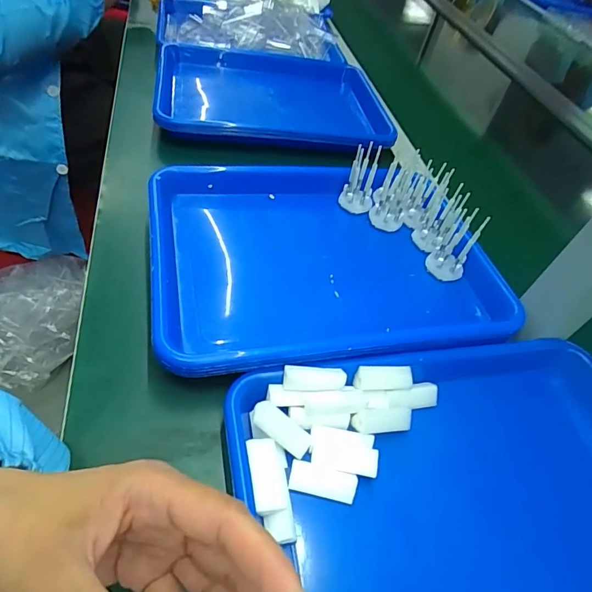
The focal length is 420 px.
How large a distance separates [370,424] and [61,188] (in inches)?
34.27

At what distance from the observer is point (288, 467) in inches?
11.81

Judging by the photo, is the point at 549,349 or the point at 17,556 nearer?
the point at 17,556

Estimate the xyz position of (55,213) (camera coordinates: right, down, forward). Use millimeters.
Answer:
(-543, -186, 955)

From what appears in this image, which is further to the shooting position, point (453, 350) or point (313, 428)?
point (453, 350)

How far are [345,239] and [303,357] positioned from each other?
17.8 centimetres

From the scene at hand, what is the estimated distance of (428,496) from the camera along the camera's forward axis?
0.316 metres

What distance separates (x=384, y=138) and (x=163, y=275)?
0.389 metres

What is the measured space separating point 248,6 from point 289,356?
0.797m

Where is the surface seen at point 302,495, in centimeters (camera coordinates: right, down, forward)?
(0.5, 13.7, 29.2)

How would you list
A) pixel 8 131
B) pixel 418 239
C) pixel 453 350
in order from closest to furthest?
pixel 453 350 < pixel 418 239 < pixel 8 131

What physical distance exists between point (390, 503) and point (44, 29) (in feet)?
2.844

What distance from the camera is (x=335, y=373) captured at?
325 millimetres

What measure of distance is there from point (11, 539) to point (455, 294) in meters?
0.397

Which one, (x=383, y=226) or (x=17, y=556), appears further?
(x=383, y=226)

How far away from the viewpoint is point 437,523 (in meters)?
0.307

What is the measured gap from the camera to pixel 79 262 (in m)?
1.048

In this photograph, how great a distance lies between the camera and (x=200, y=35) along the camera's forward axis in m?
0.743

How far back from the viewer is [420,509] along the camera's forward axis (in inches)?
12.16

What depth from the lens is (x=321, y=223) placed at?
0.477 metres

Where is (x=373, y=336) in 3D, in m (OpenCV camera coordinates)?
(0.063, 0.033, 0.345)

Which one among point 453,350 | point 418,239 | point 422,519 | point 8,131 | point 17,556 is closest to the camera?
point 17,556

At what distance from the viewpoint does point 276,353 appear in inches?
12.66
